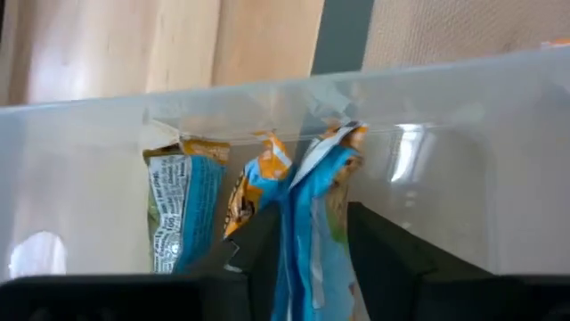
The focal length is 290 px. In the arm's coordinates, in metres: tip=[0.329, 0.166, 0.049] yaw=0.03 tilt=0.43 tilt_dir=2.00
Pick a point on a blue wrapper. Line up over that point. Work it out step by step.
Blue wrapper: at (306, 233)
Where the gripper would land: (314, 213)
Gap right in the picture ≈ -0.002 m
Gap up in the picture ≈ -0.006 m
Picture right, in the arm's axes = (cos(yaw), sin(yaw)) = (cos(0.03), sin(0.03)) = (1.000, 0.030)
Picture up, in the arm's axes = (-sin(yaw), cos(yaw)) = (-0.030, 1.000)
Move = gap right × picture right + gap up × picture up = -0.002 × (1.000, 0.030) + (-0.006) × (-0.030, 1.000) = (-0.002, -0.006) m
Goal = tip + move = (0.329, 0.166) + (-0.002, -0.006) = (0.327, 0.160) m
Distance to move = √((-0.002)² + (-0.006)²) = 0.006 m
Lined up already (within 0.02 m)? 0.006 < 0.02, so yes
